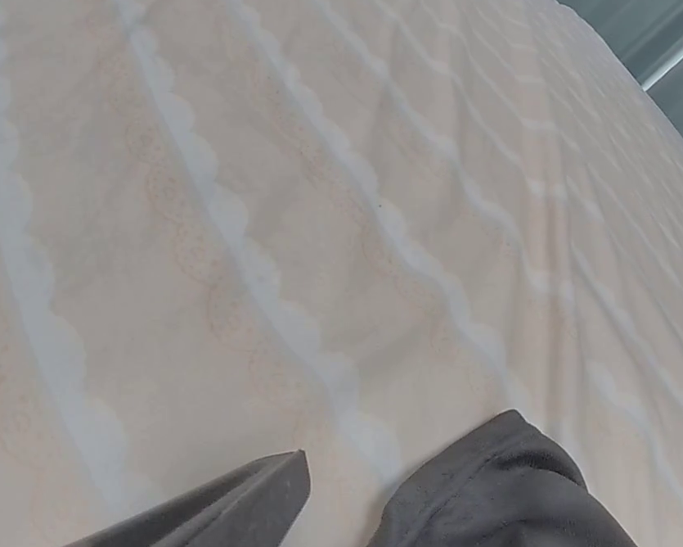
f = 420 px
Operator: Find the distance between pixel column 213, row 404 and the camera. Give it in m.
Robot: It's 0.14 m away.
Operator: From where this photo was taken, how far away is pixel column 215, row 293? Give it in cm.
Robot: Depth: 16 cm.
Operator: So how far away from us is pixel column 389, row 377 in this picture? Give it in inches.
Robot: About 7 in from the camera.
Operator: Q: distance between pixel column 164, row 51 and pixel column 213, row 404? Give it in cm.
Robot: Best guess: 18 cm.
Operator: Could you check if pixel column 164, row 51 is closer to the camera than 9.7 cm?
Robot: no
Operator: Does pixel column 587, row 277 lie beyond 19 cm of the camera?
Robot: yes
